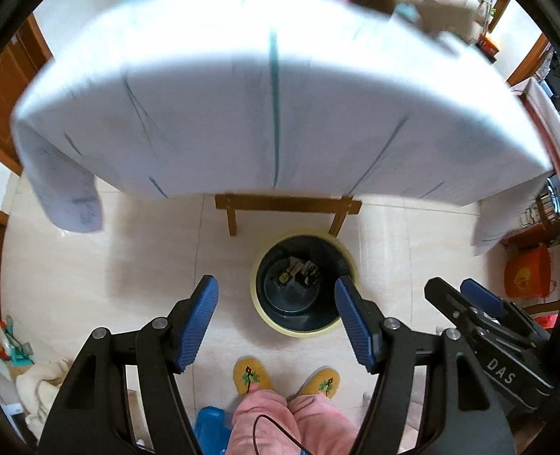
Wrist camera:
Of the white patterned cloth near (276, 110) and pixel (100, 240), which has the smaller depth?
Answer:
Comparing the white patterned cloth near (276, 110) and pixel (100, 240), the smaller distance from the camera belongs to the white patterned cloth near (276, 110).
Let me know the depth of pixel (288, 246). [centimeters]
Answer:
Seen from the camera, pixel (288, 246) lies at a depth of 59.3 centimeters.
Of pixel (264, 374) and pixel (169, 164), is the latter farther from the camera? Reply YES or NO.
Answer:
NO
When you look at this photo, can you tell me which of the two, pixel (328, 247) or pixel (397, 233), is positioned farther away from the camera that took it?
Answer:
Seen from the camera, of pixel (328, 247) and pixel (397, 233) the further one is pixel (397, 233).
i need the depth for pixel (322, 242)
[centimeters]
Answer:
From the viewpoint of this photo, pixel (322, 242) is 51.7 centimeters away.
